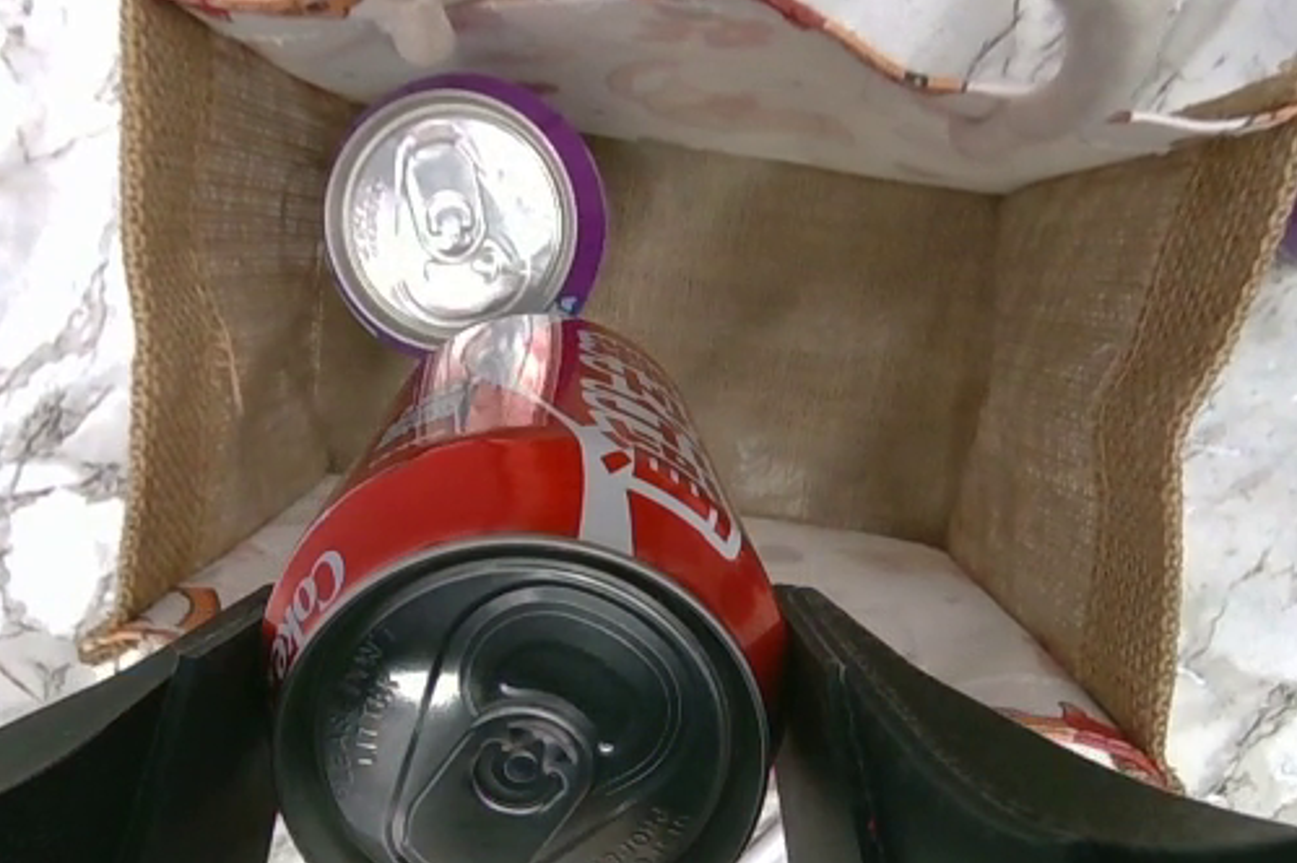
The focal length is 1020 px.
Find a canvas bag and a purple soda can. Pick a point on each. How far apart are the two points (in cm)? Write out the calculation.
Canvas bag: at (942, 331), depth ≈ 32.5 cm
Purple soda can: at (466, 214), depth ≈ 21.7 cm
Difference in the image plane ≈ 14.0 cm
Depth difference = 32.5 − 21.7 = 10.8 cm
Distance = √(difference in the image plane² + depth difference²) = √(14.0² + 10.8²) = 17.7 cm
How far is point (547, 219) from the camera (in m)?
0.218
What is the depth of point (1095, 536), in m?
0.212
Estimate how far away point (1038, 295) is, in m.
0.253
